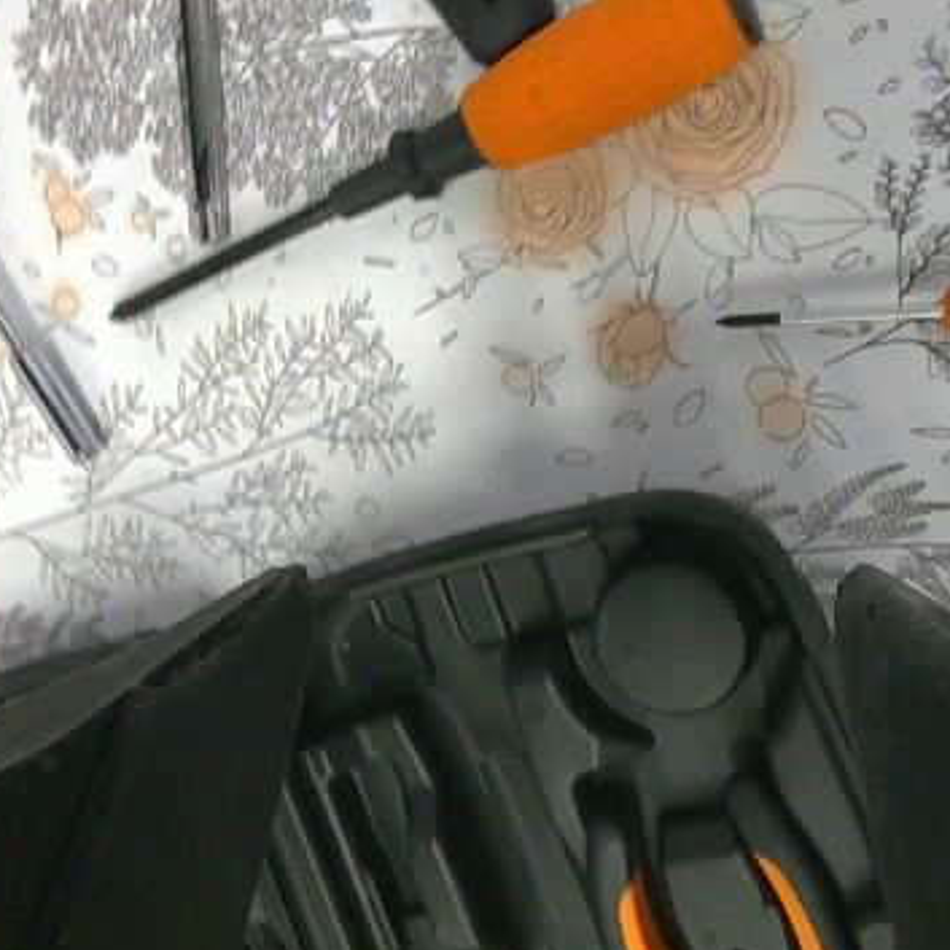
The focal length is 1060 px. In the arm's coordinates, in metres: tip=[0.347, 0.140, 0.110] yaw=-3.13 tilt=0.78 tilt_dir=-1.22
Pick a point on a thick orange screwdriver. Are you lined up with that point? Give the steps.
Thick orange screwdriver: at (593, 60)
Spot straight below the gripper: (685, 501)
Gap right in the picture ≈ -0.021 m
Gap up in the picture ≈ 0.089 m
Picture right, in the arm's axes = (cos(yaw), sin(yaw)) = (cos(-3.13), sin(-3.13)) = (-1.000, -0.012)
Picture up, in the arm's axes = (-sin(yaw), cos(yaw)) = (0.012, -1.000)
Move = gap right * picture right + gap up * picture up = -0.021 * (-1.000, -0.012) + 0.089 * (0.012, -1.000) = (0.022, -0.089) m
New position = tip + move = (0.347, 0.140) + (0.022, -0.089) = (0.369, 0.051) m
Distance to move = sqrt(0.022^2 + (-0.089)^2) = 0.092 m
Lined up (within 0.02 m)? 0.092 >= 0.02, so no
